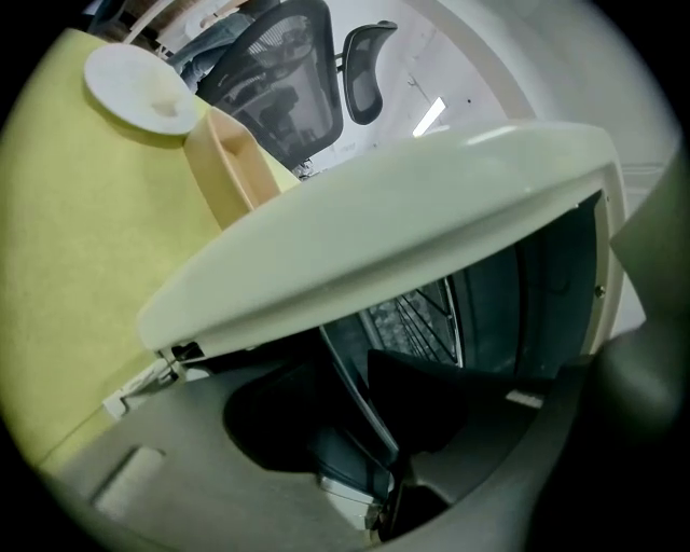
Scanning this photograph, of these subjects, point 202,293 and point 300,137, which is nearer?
point 202,293

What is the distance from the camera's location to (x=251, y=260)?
0.03 m

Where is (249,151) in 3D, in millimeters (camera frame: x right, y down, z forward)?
(-143, -188, 195)

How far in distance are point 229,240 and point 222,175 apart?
0.15 m

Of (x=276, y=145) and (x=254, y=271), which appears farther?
(x=276, y=145)

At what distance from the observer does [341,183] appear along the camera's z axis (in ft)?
0.09

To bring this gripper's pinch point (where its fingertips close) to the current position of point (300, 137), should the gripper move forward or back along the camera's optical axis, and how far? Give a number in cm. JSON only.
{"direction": "forward", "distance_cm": 30.6}

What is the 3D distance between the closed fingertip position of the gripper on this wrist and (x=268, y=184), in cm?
24.9

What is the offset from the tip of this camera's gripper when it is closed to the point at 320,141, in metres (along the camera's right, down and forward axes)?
(-0.091, -0.550, 0.400)

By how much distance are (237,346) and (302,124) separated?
1.856ft

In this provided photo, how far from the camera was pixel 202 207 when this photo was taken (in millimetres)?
126

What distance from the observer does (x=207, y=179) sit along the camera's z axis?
12.1 centimetres

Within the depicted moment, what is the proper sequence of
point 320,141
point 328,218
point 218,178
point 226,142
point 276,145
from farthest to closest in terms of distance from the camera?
point 320,141 > point 276,145 > point 226,142 > point 218,178 > point 328,218

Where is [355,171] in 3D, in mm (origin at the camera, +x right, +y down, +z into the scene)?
(2, -18, 26)

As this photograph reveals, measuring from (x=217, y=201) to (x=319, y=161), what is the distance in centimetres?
566.1

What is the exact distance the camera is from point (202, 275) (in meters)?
0.03

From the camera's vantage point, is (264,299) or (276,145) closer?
(264,299)

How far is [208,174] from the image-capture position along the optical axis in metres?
0.12

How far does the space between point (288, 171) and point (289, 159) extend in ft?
0.15

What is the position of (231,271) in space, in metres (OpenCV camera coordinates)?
(-0.024, -0.001, 0.031)

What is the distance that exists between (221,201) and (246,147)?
137mm

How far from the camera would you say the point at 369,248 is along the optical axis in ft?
0.10

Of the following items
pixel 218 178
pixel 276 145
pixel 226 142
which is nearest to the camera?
pixel 218 178

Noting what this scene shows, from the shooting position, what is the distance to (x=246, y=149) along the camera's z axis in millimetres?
192

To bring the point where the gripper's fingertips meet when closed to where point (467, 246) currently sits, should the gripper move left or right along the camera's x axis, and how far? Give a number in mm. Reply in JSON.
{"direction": "right", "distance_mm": 20}

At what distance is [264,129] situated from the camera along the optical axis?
0.30 meters
